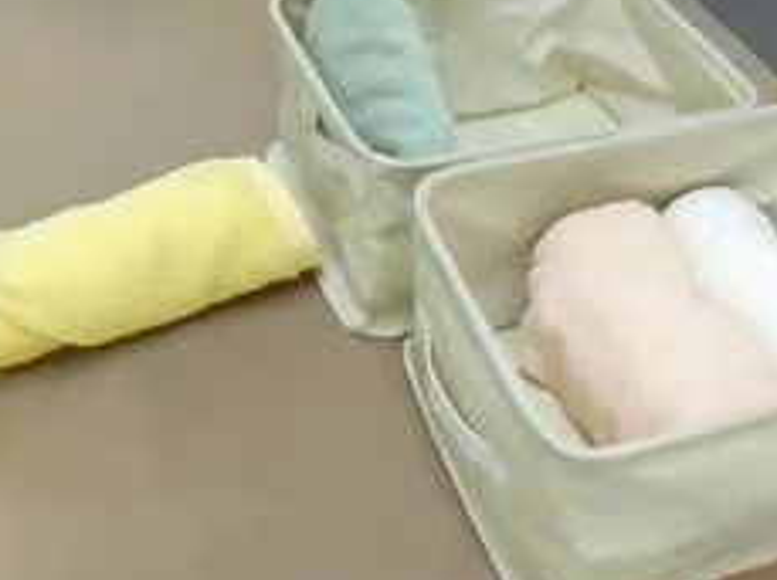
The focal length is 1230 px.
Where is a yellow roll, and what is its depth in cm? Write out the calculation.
Position in the image: (113, 269)
Opposite edges: (103, 203), (146, 328)
Span in the image = √((146 - 103)² + (328 - 203)²) = 132 px
Real span ≈ 8.2 cm
Depth = focal length · real span / span in the image = 1230 · 8.2 / 132 = 76.4 cm
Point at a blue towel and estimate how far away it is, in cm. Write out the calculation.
Position in the image: (368, 49)
Opposite edges: (312, 60), (411, 15)
Span in the image = √((411 - 312)² + (60 - 15)²) = 109 px
Real span ≈ 7.2 cm
Depth = focal length · real span / span in the image = 1230 · 7.2 / 109 = 81.2 cm
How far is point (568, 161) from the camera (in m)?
0.700
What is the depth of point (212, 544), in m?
0.656
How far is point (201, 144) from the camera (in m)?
0.928
